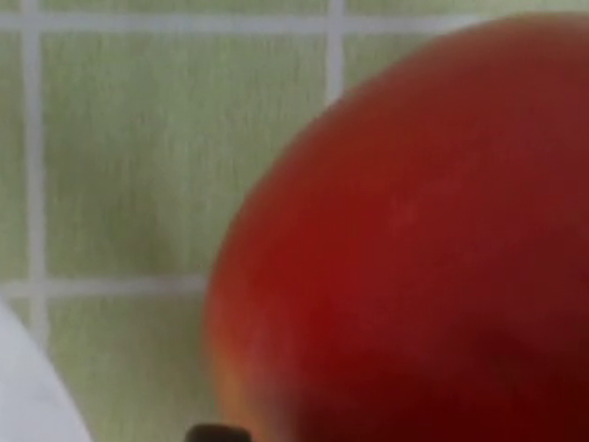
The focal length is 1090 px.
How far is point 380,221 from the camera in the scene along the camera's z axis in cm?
11.6

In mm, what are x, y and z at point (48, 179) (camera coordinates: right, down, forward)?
(-37, -6, 163)

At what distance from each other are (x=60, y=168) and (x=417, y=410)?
0.252 feet

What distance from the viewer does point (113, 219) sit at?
166 millimetres

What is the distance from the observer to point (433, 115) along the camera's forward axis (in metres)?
0.120

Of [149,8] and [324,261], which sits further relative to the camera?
[149,8]

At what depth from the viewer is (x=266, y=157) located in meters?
0.173

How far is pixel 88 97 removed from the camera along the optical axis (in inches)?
6.47

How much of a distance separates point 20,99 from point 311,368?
70 millimetres

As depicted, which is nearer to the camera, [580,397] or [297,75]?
[580,397]

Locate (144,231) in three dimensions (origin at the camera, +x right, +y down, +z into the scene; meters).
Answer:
(-0.023, 0.002, 0.168)

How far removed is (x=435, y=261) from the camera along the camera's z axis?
0.111 meters

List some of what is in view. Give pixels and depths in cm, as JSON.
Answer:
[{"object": "apple", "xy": [495, 341], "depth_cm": 10.7}]

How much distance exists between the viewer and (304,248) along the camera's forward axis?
0.122 metres

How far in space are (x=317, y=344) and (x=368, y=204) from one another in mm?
16

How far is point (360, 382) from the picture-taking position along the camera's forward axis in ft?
0.368

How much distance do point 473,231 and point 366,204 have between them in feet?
0.040

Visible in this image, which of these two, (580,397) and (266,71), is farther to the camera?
(266,71)
